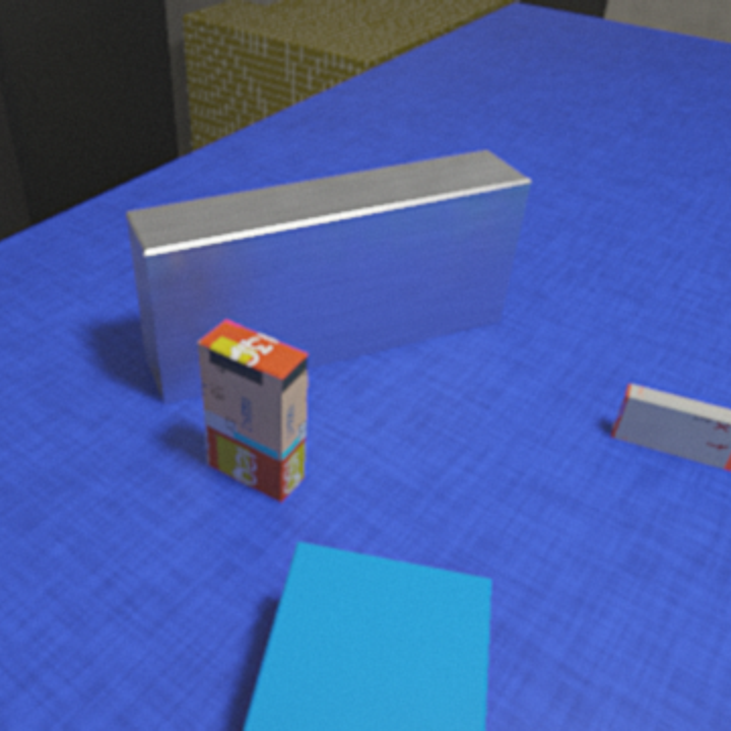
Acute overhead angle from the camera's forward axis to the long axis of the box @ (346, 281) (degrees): 61 degrees
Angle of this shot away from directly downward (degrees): 51 degrees
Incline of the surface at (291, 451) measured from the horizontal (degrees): 90 degrees
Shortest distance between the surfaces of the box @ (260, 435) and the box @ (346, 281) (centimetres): 3 cm
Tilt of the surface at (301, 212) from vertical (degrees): 89 degrees
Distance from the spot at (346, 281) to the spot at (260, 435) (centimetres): 9 cm
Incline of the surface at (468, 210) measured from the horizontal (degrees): 90 degrees
